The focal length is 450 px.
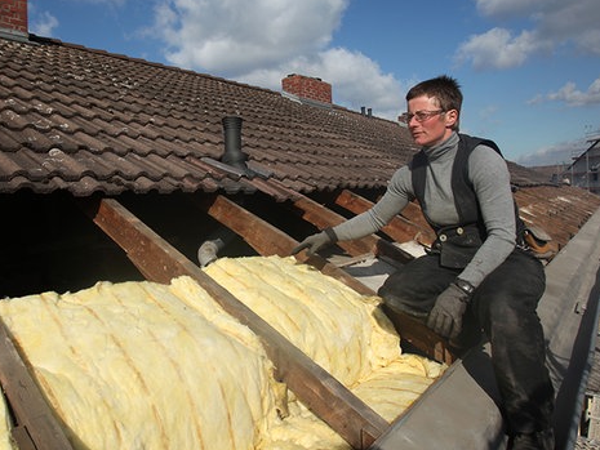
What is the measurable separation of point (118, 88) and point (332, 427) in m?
5.53

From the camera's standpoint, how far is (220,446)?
1720 mm

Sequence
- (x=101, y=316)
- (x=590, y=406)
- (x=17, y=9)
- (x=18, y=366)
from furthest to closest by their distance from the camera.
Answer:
(x=590, y=406), (x=17, y=9), (x=101, y=316), (x=18, y=366)

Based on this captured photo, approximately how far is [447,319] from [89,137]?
3.15 meters

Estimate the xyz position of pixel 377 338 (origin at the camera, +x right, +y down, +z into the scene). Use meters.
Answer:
(0.47, 0.70, 2.85)

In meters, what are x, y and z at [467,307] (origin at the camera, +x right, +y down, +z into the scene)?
(0.95, 0.48, 2.72)

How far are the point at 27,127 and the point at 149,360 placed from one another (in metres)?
2.69

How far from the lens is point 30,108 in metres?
3.87

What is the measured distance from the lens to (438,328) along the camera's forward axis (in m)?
2.46

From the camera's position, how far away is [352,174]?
234 inches

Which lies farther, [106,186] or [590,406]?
[590,406]

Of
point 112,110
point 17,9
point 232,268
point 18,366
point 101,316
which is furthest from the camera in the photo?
point 17,9

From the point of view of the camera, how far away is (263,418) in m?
1.91

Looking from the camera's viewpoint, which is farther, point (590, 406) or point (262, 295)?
point (590, 406)

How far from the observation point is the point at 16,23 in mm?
6565

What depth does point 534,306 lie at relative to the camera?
2.48m

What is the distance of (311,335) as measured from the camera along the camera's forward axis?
2.45m

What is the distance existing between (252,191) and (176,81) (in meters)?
5.30

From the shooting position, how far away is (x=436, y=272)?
2.95 m

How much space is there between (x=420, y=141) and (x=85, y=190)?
2171 millimetres

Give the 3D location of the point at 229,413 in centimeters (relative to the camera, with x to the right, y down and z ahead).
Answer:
(-29, 76, 178)

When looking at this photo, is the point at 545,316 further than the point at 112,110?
No

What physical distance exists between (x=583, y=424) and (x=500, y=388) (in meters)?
9.43
